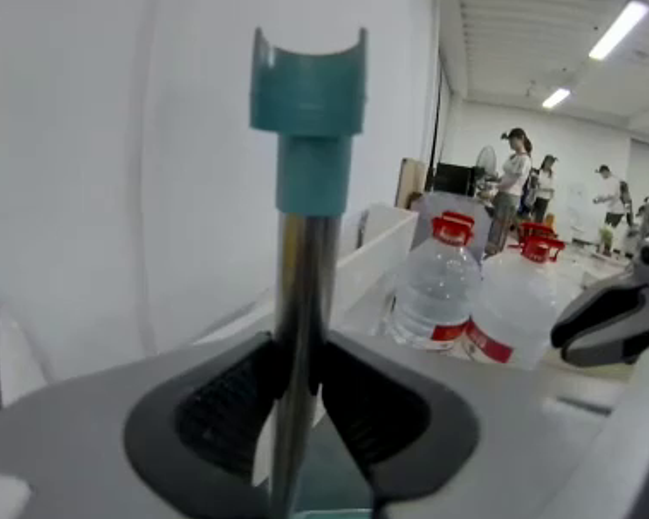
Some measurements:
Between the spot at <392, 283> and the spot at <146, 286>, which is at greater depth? My answer is the spot at <392, 283>.
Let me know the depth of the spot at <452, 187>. About 2663 mm from the camera.
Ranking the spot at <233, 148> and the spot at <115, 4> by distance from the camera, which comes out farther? The spot at <233, 148>, I'd say.
